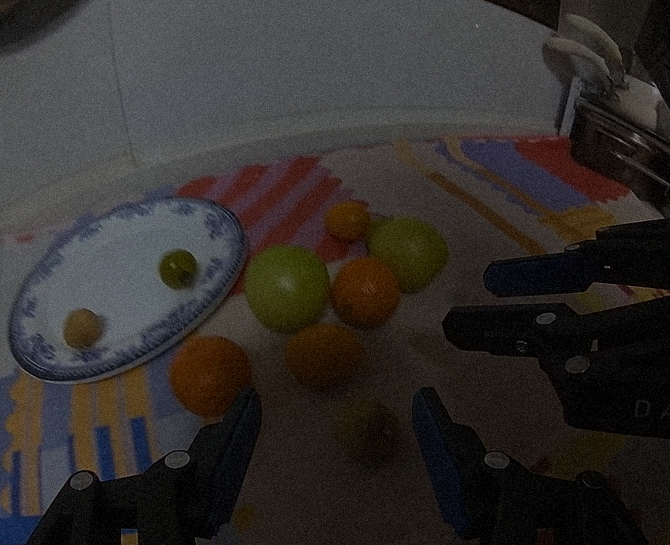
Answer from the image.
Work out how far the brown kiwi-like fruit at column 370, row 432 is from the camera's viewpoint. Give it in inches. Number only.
5.2
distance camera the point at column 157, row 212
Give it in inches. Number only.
12.0
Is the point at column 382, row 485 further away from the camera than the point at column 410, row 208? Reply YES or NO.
NO
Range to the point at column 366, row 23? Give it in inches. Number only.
12.9
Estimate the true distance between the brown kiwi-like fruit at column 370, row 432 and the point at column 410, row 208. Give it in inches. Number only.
9.3
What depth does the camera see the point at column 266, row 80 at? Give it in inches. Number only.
13.1
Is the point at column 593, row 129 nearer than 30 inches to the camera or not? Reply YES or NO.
YES
